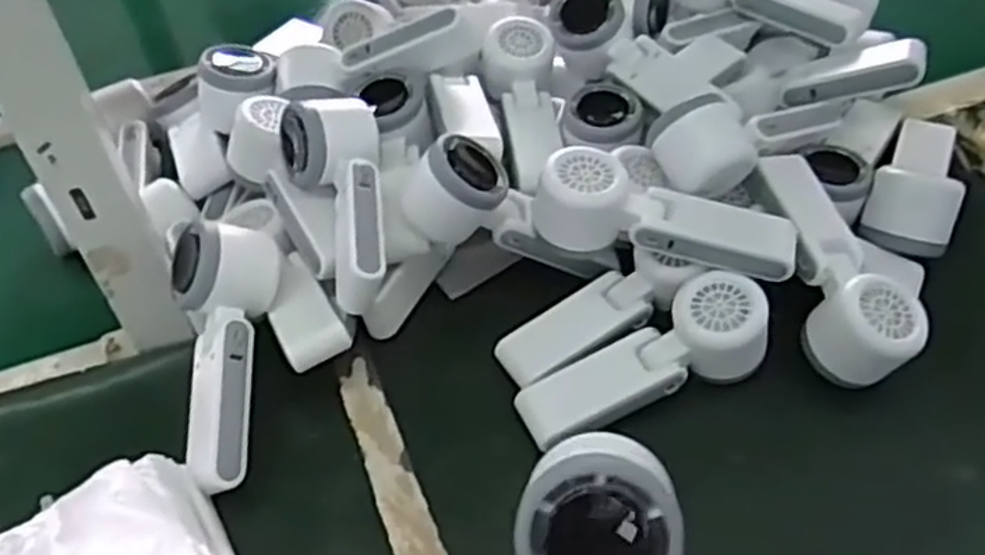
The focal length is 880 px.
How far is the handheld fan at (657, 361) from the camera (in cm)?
55.9
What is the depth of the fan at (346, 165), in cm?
57.9
